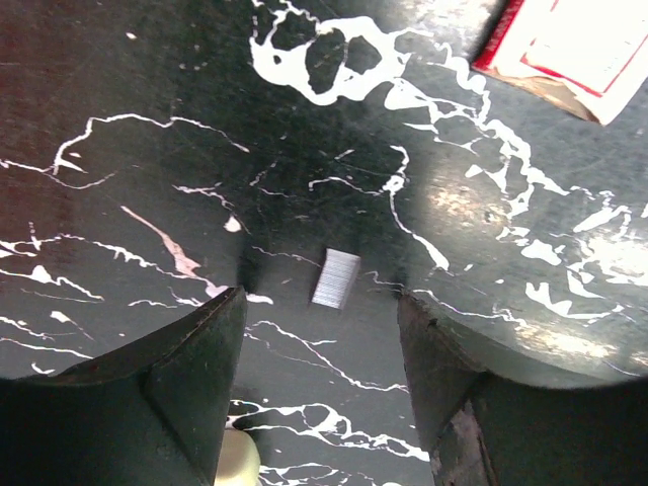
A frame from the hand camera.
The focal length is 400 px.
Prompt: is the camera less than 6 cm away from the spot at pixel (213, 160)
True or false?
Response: false

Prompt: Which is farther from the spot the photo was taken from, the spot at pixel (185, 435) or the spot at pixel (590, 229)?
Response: Checking the spot at pixel (185, 435) against the spot at pixel (590, 229), the farther from the camera turns out to be the spot at pixel (590, 229).

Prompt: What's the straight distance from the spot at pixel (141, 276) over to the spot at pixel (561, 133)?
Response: The vector from the spot at pixel (141, 276) to the spot at pixel (561, 133) has a length of 15.5 cm.

